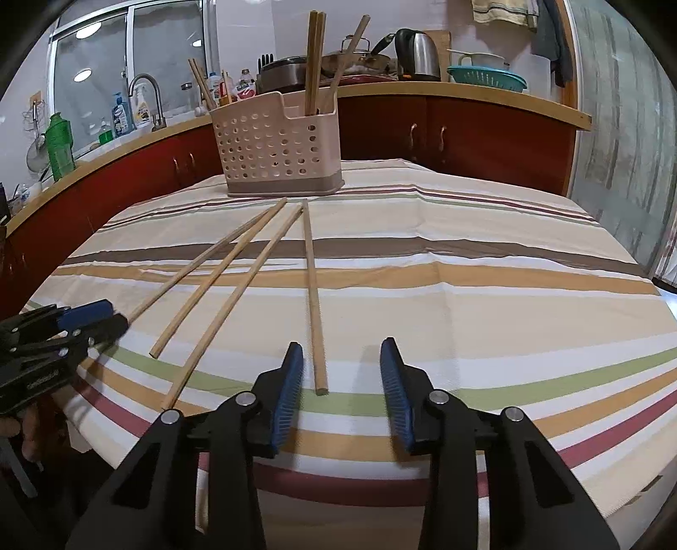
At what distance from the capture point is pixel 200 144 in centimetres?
75.9

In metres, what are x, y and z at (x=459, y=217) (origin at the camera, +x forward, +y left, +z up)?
(0.249, -0.127, 0.072)

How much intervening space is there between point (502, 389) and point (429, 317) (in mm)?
61

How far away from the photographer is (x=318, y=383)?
12.1cm

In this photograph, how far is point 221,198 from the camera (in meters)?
0.373

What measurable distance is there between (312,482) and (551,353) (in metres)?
0.146

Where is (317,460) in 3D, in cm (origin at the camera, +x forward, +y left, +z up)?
(9.0, 1.0, -7.3)

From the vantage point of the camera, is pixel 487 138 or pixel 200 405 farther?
pixel 487 138

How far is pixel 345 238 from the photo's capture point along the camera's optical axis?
228 mm

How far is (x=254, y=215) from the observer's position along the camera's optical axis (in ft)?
0.961

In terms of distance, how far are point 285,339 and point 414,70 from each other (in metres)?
0.877

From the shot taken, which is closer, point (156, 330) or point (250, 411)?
point (250, 411)

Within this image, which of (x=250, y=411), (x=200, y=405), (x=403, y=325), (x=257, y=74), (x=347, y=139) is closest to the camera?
(x=250, y=411)

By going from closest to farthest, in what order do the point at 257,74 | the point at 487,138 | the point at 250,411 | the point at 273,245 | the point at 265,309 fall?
the point at 250,411 < the point at 265,309 < the point at 273,245 < the point at 487,138 < the point at 257,74

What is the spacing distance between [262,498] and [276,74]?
4.365 feet

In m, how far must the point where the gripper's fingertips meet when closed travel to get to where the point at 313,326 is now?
0.030

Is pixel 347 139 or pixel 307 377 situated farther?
pixel 347 139

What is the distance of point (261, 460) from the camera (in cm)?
9.0

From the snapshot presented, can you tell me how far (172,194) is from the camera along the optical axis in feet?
1.589

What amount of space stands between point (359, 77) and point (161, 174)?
2.589 feet

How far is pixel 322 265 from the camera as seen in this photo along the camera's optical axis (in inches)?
7.81

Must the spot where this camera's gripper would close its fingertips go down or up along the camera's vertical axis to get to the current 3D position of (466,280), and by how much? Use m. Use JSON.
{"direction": "up", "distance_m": 0.040}

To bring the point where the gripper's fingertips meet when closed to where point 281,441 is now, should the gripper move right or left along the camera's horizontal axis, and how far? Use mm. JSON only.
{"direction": "left", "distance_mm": 20}

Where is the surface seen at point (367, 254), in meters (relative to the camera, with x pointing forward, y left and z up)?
(0.203, -0.021, 0.024)

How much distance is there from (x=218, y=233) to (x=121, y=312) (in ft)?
0.455

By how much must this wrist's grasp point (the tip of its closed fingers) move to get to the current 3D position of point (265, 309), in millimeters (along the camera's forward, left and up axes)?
(37, 50, 21)

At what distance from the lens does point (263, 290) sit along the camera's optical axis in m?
0.181
